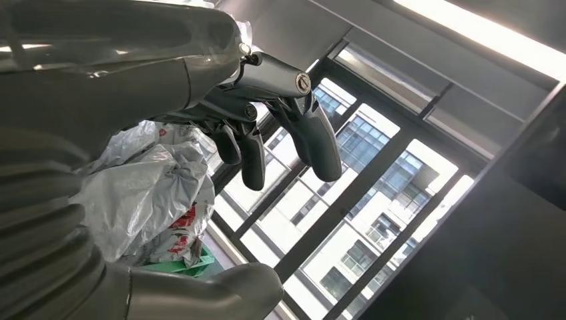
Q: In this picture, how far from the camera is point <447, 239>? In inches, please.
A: 9.1 in.
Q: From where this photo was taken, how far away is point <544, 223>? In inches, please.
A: 8.5 in.
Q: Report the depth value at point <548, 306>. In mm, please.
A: 203 mm.
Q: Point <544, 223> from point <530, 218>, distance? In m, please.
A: 0.009 m.
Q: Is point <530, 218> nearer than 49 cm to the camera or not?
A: Yes.
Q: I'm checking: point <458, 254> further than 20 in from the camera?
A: No.
